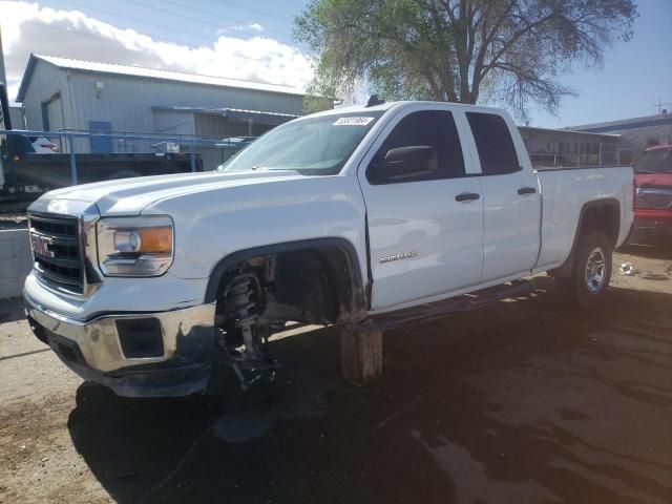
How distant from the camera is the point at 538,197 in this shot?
504cm

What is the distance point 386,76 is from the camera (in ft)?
69.1

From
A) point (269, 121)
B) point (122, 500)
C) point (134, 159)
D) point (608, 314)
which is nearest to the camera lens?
point (122, 500)

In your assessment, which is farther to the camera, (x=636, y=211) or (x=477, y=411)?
(x=636, y=211)

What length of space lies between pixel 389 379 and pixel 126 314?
7.24 feet

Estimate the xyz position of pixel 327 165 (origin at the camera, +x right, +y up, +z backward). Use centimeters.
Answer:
(-6, 61, -378)

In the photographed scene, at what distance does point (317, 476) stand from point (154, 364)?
108 centimetres

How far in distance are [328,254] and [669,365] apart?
3079 mm

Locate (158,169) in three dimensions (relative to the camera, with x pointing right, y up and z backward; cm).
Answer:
(-463, 215, -1409)

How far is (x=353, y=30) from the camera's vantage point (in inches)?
811

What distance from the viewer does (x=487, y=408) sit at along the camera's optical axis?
3748 millimetres

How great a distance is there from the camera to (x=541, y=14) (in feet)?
67.3

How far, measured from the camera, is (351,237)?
3.53m

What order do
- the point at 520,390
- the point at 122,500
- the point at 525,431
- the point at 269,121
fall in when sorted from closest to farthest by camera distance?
the point at 122,500, the point at 525,431, the point at 520,390, the point at 269,121

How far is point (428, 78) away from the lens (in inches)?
818

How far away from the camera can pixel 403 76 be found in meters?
21.0

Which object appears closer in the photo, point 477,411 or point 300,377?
point 477,411

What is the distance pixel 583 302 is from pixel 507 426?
10.1 feet

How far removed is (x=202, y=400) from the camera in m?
3.97

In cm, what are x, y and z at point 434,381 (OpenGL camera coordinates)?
(76, -101, -421)

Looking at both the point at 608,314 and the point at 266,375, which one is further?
the point at 608,314

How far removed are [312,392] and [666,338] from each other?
3502mm

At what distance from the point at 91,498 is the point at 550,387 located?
3161 millimetres
